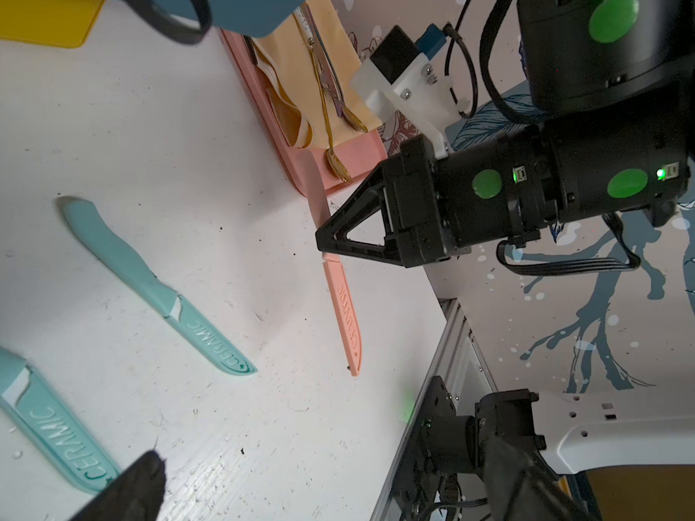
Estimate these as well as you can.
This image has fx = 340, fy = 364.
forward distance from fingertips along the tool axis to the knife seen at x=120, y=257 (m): 0.14
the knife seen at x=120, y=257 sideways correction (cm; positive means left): +14
